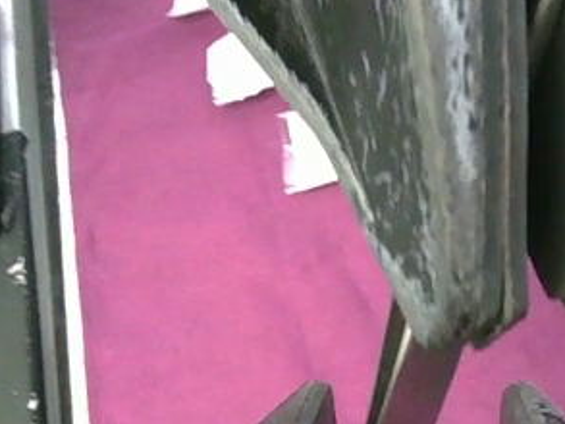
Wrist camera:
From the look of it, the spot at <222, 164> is 44.3 cm from the camera.
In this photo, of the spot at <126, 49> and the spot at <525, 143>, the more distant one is the spot at <126, 49>.
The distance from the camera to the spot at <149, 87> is 49.2 cm.
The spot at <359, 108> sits 9.0 cm from the camera.
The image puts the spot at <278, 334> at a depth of 37.7 cm.
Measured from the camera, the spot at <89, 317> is 41.9 cm away.
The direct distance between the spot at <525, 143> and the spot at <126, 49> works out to 46.2 cm.
